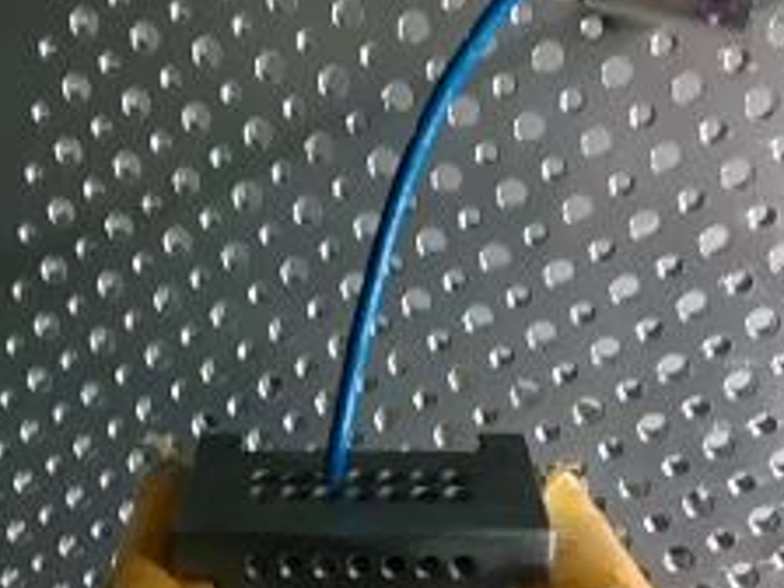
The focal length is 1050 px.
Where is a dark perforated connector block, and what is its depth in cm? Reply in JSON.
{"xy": [414, 544], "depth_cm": 11.6}
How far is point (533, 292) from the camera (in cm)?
32.2
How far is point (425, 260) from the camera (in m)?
0.325
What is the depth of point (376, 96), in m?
0.314
